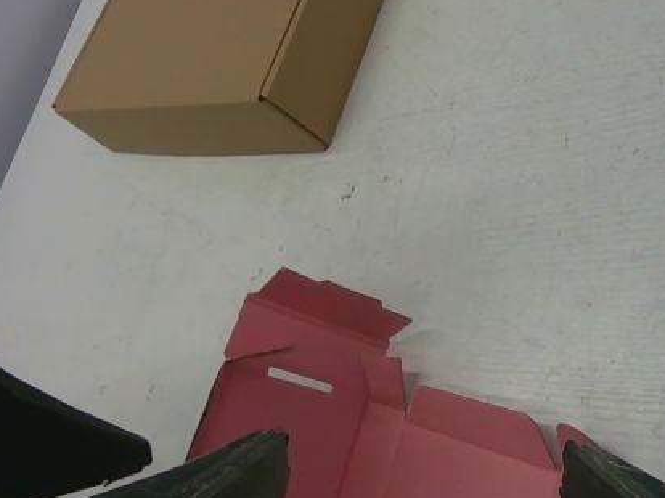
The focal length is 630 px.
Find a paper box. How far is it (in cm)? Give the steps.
Position in the image: (436, 493)
Edge pixels: (199, 426), (535, 426)
Apparent span = 535 - 199 = 336 px
True span ≈ 13.4 cm
Depth = focal length · true span / apparent span = 630 · 13.4 / 336 = 25.1 cm
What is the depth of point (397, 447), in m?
0.286
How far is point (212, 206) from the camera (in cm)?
42.8
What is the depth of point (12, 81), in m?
0.722
